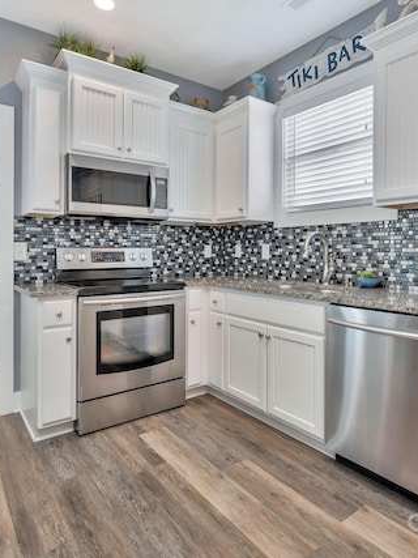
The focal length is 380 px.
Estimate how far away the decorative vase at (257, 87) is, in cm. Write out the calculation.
Endpoints: (258, 72), (258, 98)
True size ≈ 21.7 cm
Size in pixels = 98 − 72 = 26 px
Distance from the camera = focal length × true size ÷ size in pixels = 380 × 21.7 ÷ 26 = 317.2 cm
